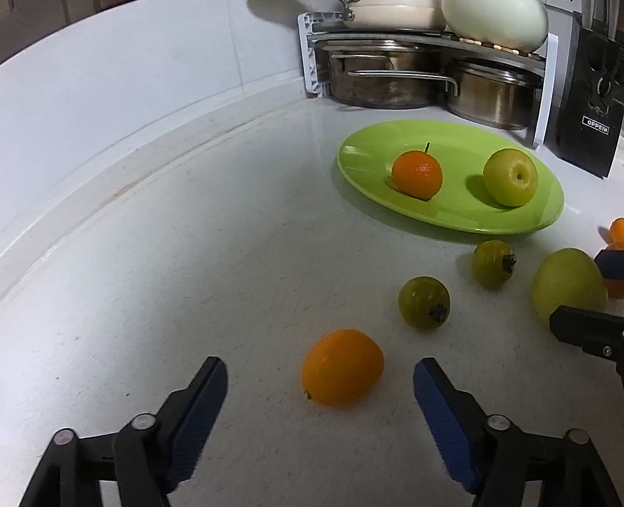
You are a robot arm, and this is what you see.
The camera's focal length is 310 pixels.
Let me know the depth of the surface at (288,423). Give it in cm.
12.6 centimeters

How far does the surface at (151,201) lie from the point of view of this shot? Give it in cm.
30.4 centimeters

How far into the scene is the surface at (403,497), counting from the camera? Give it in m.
0.093 meters

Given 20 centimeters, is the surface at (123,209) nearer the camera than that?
No

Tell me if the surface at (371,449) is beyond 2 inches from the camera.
Yes

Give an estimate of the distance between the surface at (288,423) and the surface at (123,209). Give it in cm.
30.6 centimeters

